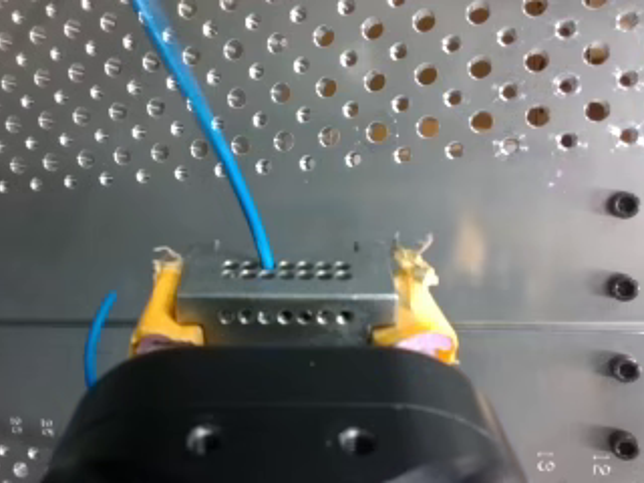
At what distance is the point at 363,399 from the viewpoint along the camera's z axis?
0.08 m

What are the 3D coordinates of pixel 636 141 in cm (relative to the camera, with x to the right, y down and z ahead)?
(11.3, -3.6, 22.5)

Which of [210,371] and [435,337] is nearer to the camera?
[210,371]

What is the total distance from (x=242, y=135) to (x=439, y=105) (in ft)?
0.28

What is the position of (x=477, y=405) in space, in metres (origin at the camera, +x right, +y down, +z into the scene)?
(0.021, 0.022, 0.084)

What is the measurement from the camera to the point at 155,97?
0.887ft

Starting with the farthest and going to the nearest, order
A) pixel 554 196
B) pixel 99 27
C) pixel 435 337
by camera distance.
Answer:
1. pixel 99 27
2. pixel 554 196
3. pixel 435 337

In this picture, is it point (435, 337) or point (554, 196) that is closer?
point (435, 337)

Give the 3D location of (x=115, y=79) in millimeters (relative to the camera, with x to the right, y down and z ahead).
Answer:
(-95, -75, 275)

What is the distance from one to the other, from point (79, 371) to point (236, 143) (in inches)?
5.56

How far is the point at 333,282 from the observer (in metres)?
0.12

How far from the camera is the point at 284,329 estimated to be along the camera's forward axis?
116 millimetres

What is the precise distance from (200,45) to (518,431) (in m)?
0.21

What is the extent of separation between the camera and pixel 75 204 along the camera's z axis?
0.29 m

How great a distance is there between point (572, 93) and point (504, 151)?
31mm

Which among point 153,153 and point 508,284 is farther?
point 153,153

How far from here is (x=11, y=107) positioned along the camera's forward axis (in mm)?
291

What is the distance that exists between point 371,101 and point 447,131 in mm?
33

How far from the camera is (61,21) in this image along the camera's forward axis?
0.915ft

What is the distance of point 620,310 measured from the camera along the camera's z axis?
0.760 ft

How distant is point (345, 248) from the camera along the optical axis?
0.26 metres

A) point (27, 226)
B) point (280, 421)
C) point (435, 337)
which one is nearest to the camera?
point (280, 421)

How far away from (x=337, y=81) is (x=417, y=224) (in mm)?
67
